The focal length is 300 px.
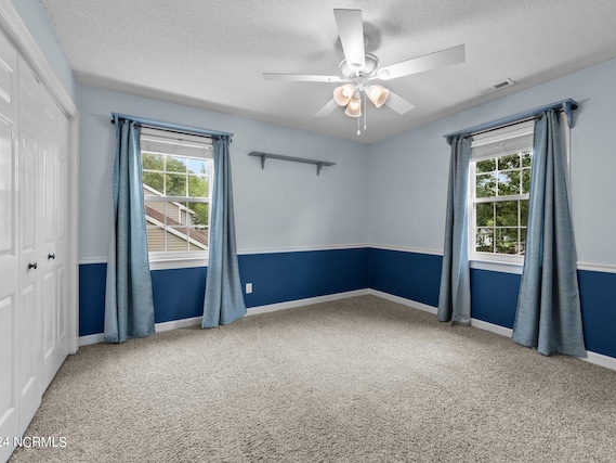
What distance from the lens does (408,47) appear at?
2229 mm

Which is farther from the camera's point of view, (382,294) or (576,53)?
(382,294)

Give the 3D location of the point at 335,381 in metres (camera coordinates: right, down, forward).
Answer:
(0.21, 1.13, 2.24)

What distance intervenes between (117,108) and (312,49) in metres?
2.12

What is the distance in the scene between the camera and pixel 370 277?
4.87m

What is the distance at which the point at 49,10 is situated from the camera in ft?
6.41

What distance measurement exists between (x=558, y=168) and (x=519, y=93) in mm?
912

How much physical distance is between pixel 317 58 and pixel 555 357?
10.7 ft

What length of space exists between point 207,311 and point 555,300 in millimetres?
3458

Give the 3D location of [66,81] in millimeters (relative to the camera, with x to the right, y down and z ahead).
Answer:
(-1951, -1210, 2476)

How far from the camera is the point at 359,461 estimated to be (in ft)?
4.83

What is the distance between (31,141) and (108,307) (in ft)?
5.48

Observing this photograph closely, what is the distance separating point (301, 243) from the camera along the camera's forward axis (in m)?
4.28

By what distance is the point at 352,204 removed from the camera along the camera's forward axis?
475cm

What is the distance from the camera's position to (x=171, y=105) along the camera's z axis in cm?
334

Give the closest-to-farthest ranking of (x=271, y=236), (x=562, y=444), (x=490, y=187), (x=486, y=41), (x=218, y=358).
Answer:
(x=562, y=444)
(x=486, y=41)
(x=218, y=358)
(x=490, y=187)
(x=271, y=236)

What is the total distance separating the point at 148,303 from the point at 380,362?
2.34 m

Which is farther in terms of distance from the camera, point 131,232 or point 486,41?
point 131,232

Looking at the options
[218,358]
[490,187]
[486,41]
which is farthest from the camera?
[490,187]

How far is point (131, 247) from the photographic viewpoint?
3.01 m

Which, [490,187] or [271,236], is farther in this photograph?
[271,236]

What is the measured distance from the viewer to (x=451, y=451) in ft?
5.00

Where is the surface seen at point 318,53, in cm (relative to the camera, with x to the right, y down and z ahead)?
(9, -139, 233)
